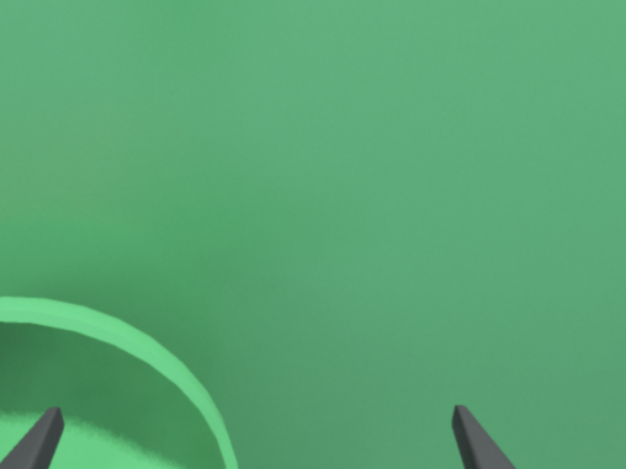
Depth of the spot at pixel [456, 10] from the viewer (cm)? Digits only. 16.2
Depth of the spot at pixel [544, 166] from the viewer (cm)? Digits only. 18.4
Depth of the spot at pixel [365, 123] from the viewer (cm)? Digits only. 16.9
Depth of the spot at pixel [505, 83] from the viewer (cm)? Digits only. 17.2
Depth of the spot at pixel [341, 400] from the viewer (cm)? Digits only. 20.0
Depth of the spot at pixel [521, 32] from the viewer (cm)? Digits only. 16.8
